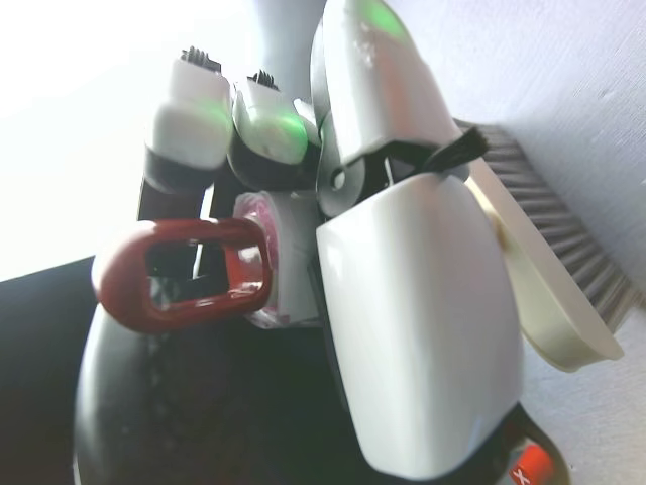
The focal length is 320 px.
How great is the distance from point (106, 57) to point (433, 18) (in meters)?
0.274

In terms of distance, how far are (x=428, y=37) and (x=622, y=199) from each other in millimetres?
181

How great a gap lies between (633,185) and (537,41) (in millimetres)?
101

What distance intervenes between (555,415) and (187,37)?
471mm

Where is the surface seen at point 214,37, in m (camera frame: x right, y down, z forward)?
(-0.103, -0.209, 0.293)

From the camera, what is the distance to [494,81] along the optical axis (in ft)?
0.705

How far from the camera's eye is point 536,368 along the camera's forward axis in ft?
0.888

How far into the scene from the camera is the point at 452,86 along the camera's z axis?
0.244m

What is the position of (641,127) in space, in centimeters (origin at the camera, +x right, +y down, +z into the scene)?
(16.6, -6.9, 15.6)

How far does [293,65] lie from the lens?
0.340 metres

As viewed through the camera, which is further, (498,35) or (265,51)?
(265,51)

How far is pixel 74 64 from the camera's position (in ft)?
0.842

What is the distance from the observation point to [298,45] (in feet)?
1.077

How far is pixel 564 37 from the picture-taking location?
0.170 m

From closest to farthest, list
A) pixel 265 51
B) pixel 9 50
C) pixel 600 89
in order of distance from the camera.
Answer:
pixel 600 89
pixel 9 50
pixel 265 51

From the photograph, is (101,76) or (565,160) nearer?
(565,160)

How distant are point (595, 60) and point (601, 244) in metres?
0.106

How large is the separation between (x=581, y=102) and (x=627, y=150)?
0.120ft

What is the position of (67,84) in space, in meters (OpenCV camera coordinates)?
(-0.224, -0.153, 0.264)

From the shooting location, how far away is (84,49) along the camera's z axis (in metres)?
0.253

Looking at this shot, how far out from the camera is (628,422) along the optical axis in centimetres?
21.5

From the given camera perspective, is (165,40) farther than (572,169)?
Yes

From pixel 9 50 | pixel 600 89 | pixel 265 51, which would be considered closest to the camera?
pixel 600 89
